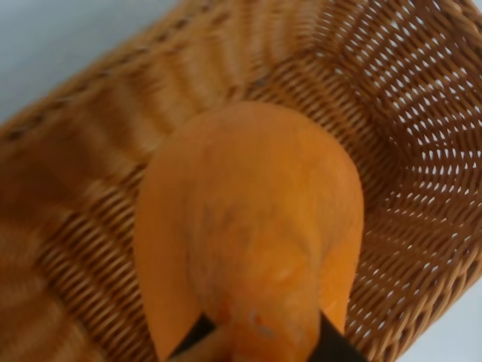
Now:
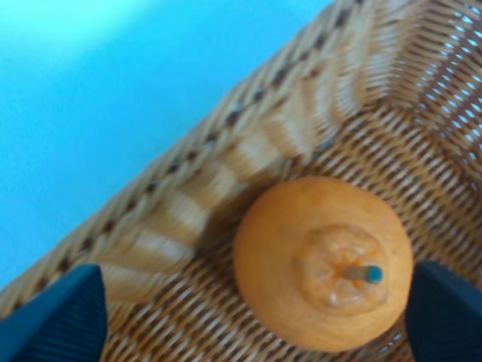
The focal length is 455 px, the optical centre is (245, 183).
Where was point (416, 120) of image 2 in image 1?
[336, 69]
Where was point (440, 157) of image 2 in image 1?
[353, 102]
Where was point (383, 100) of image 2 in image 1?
[310, 50]
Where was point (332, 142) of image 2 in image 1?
[264, 82]
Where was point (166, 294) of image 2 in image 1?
[104, 204]
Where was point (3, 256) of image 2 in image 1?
out of view
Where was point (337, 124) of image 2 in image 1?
[269, 66]
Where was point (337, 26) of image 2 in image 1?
out of view
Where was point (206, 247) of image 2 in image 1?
[145, 164]
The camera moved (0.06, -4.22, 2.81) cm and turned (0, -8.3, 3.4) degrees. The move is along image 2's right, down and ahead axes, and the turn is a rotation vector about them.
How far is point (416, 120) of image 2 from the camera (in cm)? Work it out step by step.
In image 1: (336, 69)
Lens distortion: small
Without the rotation = (336, 69) rotated by (0, 8.3, -3.4) degrees = (400, 57)
Shift in y = 57 - 120 = -63 px
Pixels from centre = 57 - 183 = -126 px
Depth = (focal length · move down - pixels from centre · move ahead) / shift = (455 · (-4.22) - (-126) · 2.81) / (-63) = (-1920.1 - (-354.06)) / (-63) = -1566.04 / (-63) = 24.9 cm
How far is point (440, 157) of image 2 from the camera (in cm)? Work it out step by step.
In image 1: (353, 102)
Lens distortion: small
Without the rotation = (353, 102) rotated by (0, 8.3, -3.4) degrees = (420, 90)
Shift in y = 90 - 157 = -67 px
Pixels from centre = 90 - 183 = -93 px
Depth = (focal length · move down - pixels from centre · move ahead) / shift = (455 · (-4.22) - (-93) · 2.81) / (-67) = (-1920.1 - (-261.33)) / (-67) = -1658.77 / (-67) = 24.8 cm
